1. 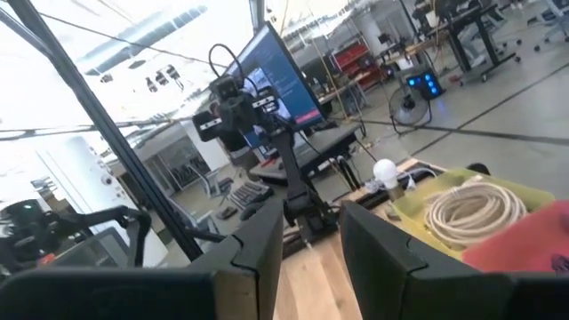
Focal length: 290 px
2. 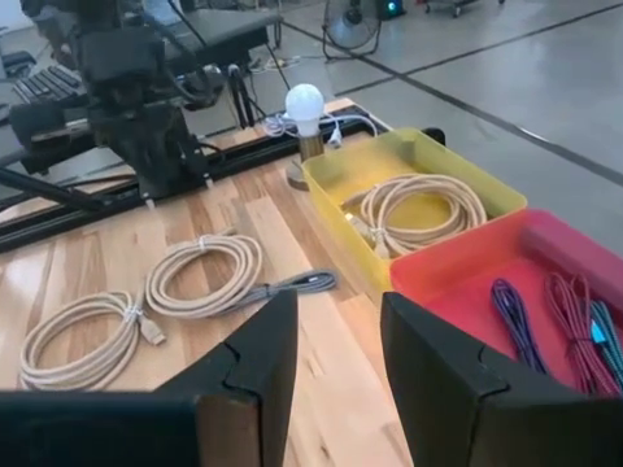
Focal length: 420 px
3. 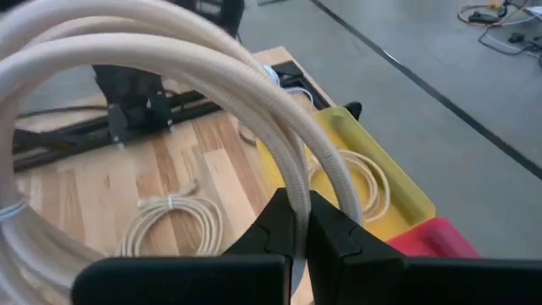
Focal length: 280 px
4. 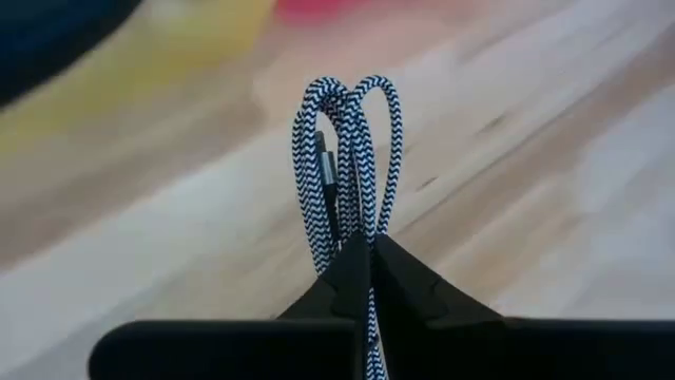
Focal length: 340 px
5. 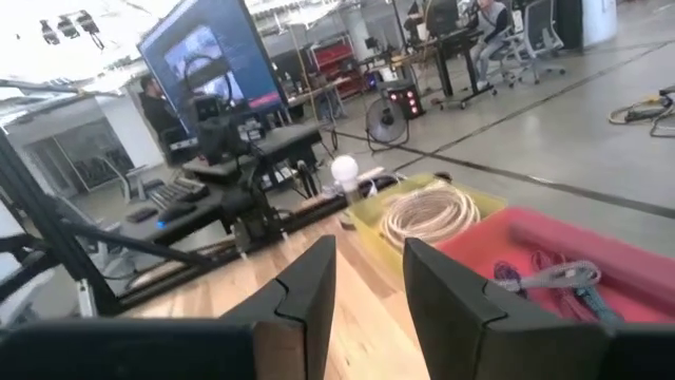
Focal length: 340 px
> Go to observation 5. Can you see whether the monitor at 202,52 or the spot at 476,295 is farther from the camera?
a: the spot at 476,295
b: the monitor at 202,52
b: the monitor at 202,52
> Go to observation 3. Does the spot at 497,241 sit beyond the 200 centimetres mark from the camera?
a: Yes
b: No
b: No
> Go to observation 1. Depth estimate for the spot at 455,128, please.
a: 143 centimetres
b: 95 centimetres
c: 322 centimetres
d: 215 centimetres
c: 322 centimetres
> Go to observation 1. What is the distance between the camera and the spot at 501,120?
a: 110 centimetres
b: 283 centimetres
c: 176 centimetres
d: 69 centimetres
b: 283 centimetres
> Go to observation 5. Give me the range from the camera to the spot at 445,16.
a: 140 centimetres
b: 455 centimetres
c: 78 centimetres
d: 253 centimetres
b: 455 centimetres
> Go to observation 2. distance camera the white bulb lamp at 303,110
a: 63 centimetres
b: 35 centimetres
a: 63 centimetres
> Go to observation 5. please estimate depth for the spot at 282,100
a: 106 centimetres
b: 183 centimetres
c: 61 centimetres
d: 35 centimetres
a: 106 centimetres
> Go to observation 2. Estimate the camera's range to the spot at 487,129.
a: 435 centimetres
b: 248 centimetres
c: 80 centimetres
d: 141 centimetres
b: 248 centimetres
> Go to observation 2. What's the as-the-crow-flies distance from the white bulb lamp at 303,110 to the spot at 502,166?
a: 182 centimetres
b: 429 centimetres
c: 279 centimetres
a: 182 centimetres
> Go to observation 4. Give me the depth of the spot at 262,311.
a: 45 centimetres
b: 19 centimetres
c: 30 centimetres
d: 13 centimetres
b: 19 centimetres
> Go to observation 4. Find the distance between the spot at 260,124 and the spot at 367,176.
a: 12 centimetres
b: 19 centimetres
a: 12 centimetres
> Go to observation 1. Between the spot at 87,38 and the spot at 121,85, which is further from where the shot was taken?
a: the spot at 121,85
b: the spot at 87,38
a: the spot at 121,85
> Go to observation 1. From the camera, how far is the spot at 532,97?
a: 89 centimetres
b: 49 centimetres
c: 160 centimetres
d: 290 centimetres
d: 290 centimetres
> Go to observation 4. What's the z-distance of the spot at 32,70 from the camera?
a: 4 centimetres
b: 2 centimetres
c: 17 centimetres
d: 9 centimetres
c: 17 centimetres
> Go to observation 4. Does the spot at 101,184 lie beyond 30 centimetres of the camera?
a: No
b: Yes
a: No
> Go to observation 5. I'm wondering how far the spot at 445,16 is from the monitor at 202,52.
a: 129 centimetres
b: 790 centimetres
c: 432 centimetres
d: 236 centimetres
c: 432 centimetres
